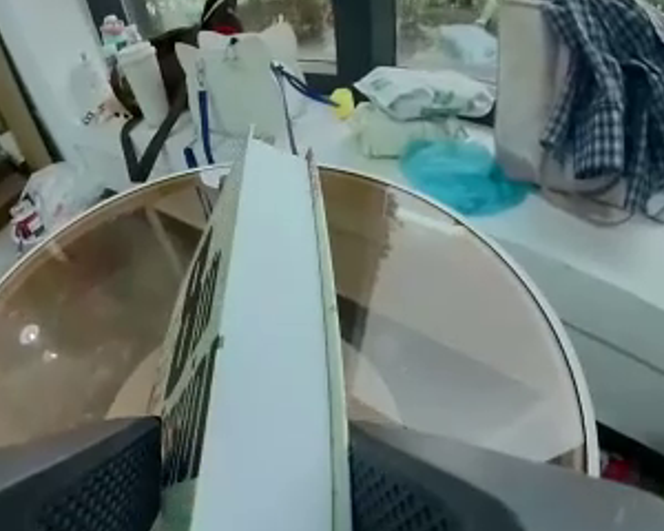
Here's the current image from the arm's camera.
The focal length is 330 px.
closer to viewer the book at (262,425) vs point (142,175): The book at (262,425).
